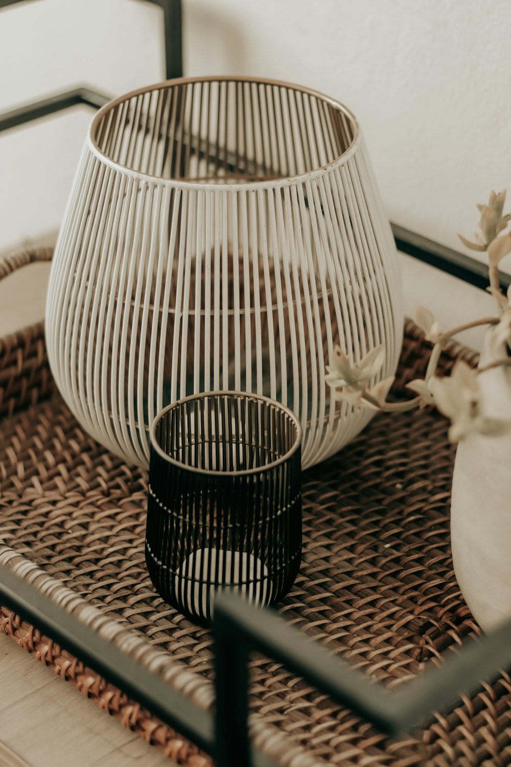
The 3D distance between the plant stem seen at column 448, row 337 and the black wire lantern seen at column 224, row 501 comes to 164 mm.
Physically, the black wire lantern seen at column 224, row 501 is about 141 mm in length.
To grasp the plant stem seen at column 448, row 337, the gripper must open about 4 mm.
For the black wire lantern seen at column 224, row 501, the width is 94 mm.
